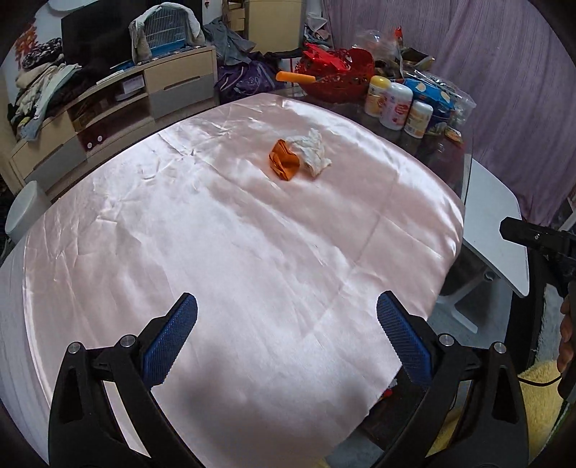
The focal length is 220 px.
(1) Depth of the spot located at [334, 76] from the viewer (cm)?
Solution: Close to 38.3 cm.
(2) Please give distance of the orange crumpled wrapper located at [284, 163] from the crumpled white tissue located at [312, 153]. Measure in cm.
Solution: They're about 3.8 cm apart.
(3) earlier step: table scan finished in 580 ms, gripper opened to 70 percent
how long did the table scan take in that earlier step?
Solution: 580 ms
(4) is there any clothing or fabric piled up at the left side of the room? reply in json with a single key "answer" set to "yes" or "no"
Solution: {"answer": "yes"}
(5) How far back from the pink satin cloth located at [251, 234] is the orange crumpled wrapper located at [284, 163] along the optical axis (cm)?
Solution: 5.0 cm more distance.
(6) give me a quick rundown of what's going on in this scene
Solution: a black two-fingered gripper is held over a big table covered in a shiny pale pink cloth, with a small orange crumpled thing and a white crumpled thing lying together on it. there's a clutter of containers and bags past the far edge, plus a cabinet and piled fabric on the left. another black device pokes in from the right.
(7) Which is closer to where the photo was taken from, pixel [161, 279] or the crumpled white tissue located at [312, 153]?
Solution: Pixel [161, 279], I think.
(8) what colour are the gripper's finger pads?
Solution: black
